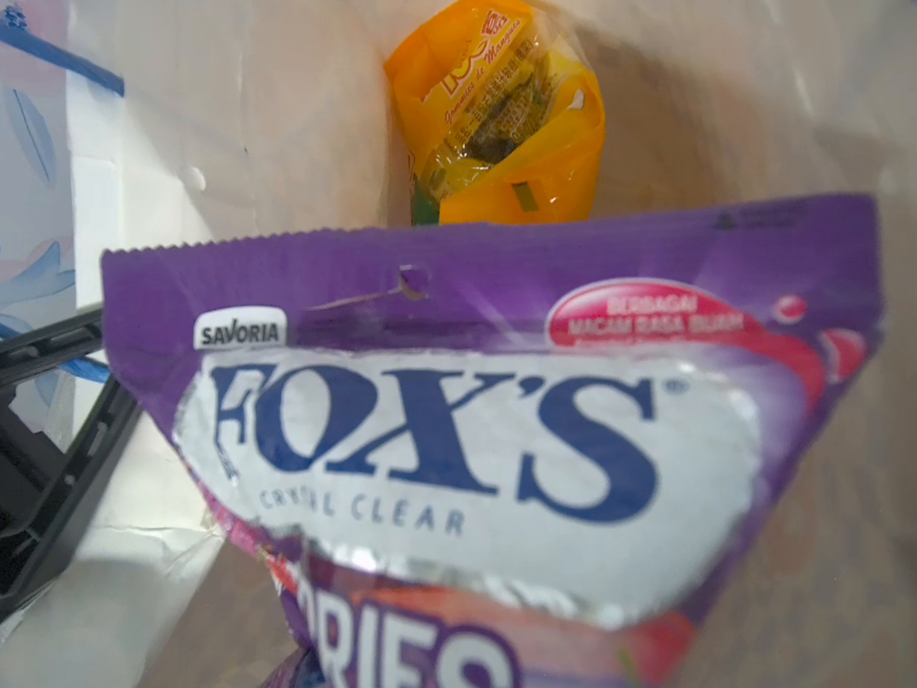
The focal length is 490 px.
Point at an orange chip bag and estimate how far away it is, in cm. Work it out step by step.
Pixel: (497, 96)
Opposite edges: (400, 127), (599, 91)
Span in the image = √((599 − 400)² + (127 − 91)²) = 202 px
Physical span ≈ 10.0 cm
Distance = focal length × physical span / span in the image = 490 × 10.0 / 202 = 24.3 cm
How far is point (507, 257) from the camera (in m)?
0.070
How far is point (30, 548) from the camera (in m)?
0.130
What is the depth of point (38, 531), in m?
0.130
